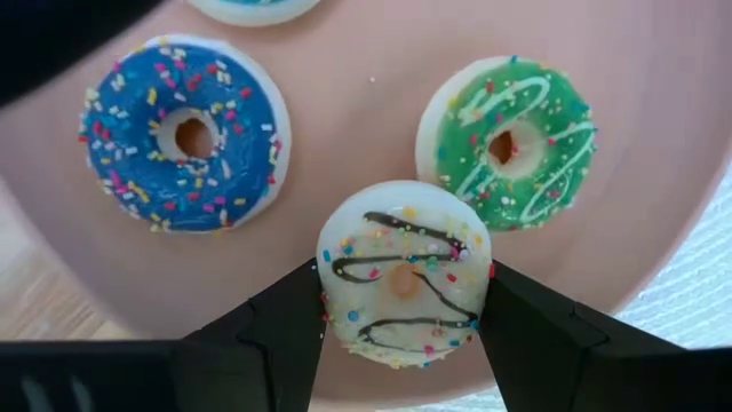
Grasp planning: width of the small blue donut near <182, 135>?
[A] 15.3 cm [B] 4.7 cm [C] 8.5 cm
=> B
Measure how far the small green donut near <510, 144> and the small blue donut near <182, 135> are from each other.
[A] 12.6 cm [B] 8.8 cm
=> B
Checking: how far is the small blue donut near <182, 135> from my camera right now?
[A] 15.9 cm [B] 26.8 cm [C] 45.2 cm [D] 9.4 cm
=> D
